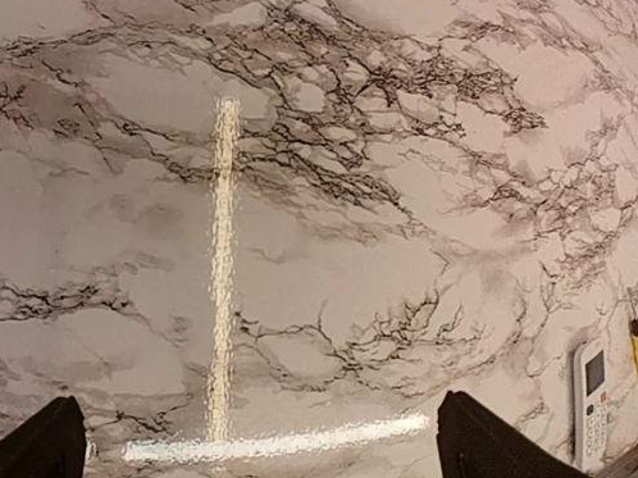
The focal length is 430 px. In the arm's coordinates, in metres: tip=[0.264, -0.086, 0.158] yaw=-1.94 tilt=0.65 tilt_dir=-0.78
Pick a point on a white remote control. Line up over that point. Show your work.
White remote control: at (588, 360)
Going straight down, the gripper lands at: (185, 337)
Error right in the image ≈ 0.357 m
Error up in the image ≈ -0.068 m
Image right, in the arm's axes = (cos(yaw), sin(yaw)) = (cos(-1.94), sin(-1.94)) = (-0.361, -0.933)
Image up, in the arm's axes = (-sin(yaw), cos(yaw)) = (0.933, -0.361)
Move = error right * image right + error up * image up = 0.357 * (-0.361, -0.933) + (-0.068) * (0.933, -0.361) = (-0.192, -0.309) m
Goal = tip + move = (0.264, -0.086) + (-0.192, -0.309) = (0.072, -0.395) m
Distance to move = sqrt((-0.192)^2 + (-0.309)^2) = 0.364 m
Lined up before moving (within 0.02 m)? 0.364 >= 0.02, so no
